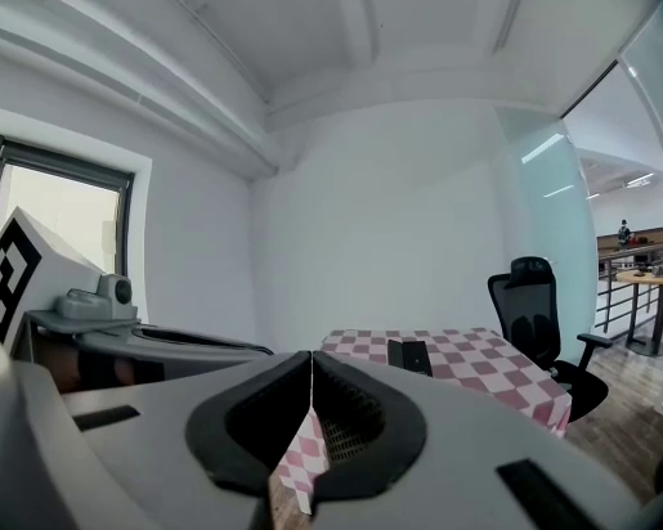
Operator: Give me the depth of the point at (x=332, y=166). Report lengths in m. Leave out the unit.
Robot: 1.554
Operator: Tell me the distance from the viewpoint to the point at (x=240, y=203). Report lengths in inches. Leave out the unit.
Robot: 63.6
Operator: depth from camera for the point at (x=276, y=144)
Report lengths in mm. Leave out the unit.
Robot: 1371
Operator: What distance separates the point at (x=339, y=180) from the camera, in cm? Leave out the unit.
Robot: 154.5
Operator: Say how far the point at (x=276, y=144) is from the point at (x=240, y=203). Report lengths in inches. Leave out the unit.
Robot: 24.7
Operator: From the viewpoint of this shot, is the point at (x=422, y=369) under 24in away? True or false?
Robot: True.
